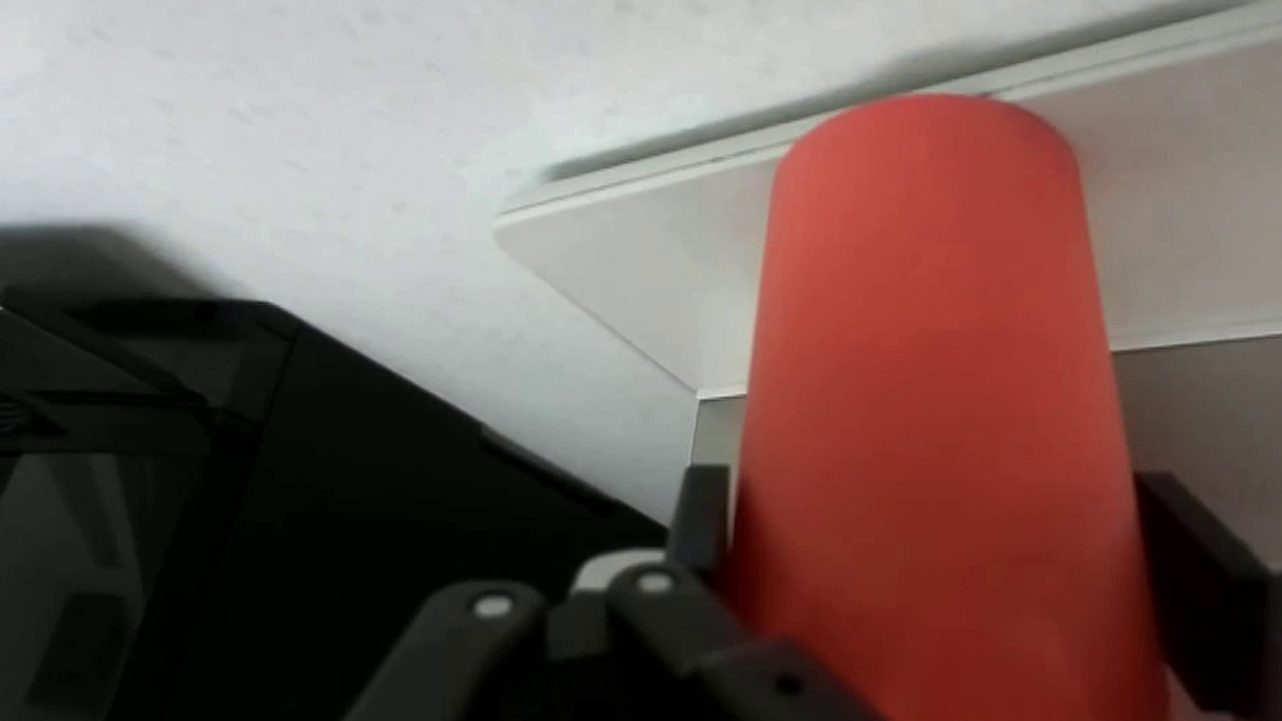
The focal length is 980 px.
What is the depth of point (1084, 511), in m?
0.143
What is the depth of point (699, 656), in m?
0.101
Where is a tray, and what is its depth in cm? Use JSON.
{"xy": [1227, 177], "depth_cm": 18.2}
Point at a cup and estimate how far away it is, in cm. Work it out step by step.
Location: (933, 364)
Edge pixels: (739, 461), (1118, 398)
Size in pixels = √((1118 - 739)² + (461 - 398)²) = 384 px
Physical size ≈ 6.3 cm
Distance = focal length × physical size / size in pixels = 980 × 6.3 / 384 = 16.1 cm
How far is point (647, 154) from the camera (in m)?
0.231
